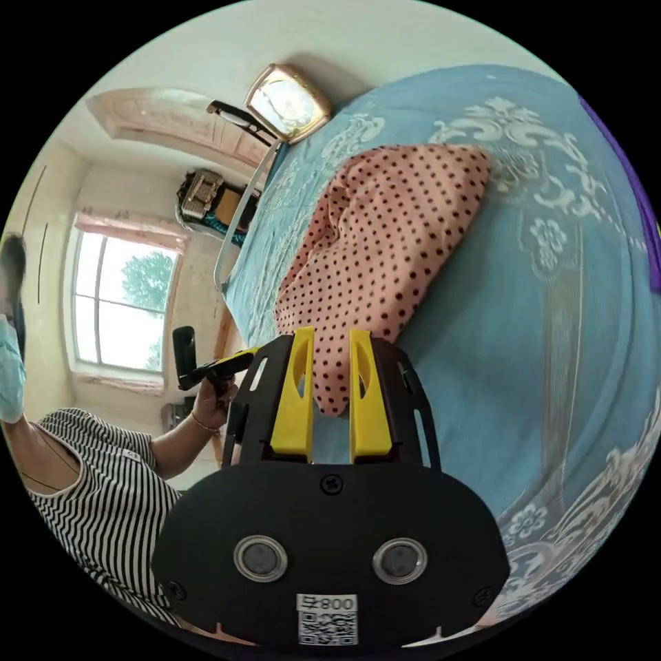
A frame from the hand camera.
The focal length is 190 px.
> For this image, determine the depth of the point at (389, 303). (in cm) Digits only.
22
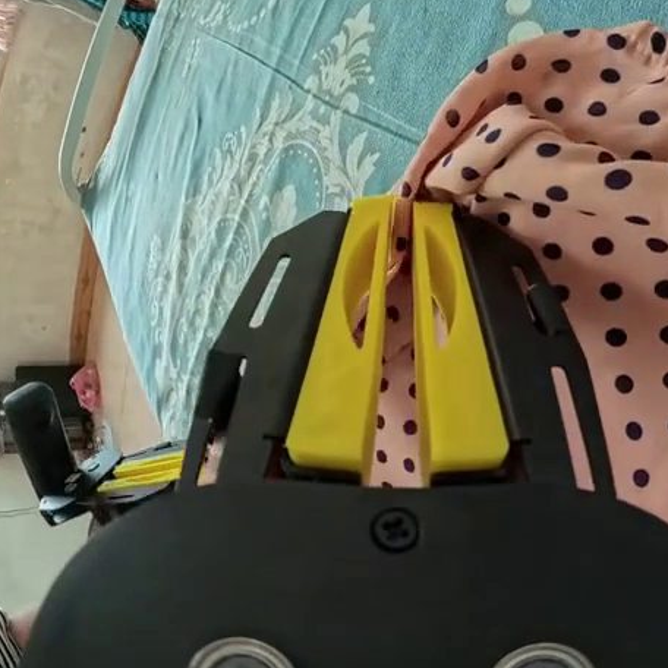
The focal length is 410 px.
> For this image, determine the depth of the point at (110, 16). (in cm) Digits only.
66
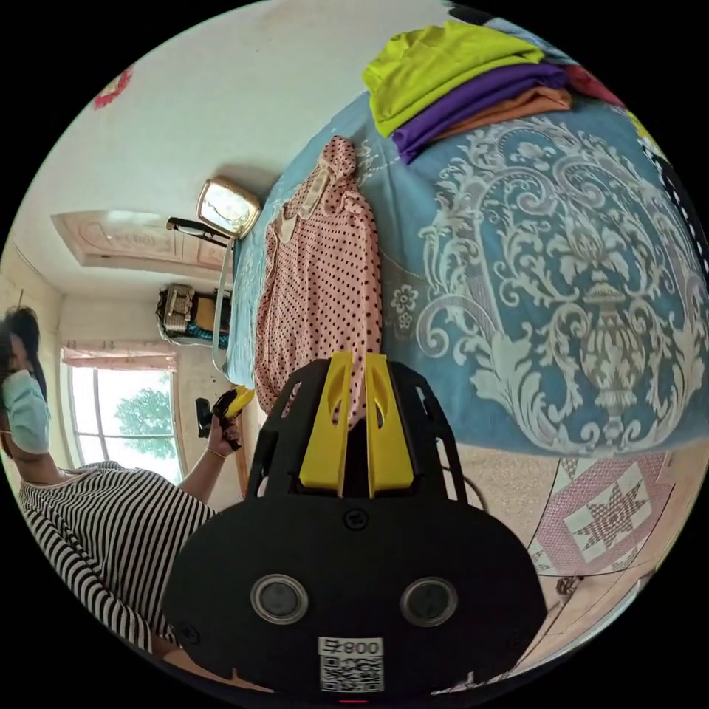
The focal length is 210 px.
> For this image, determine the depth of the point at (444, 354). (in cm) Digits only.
26
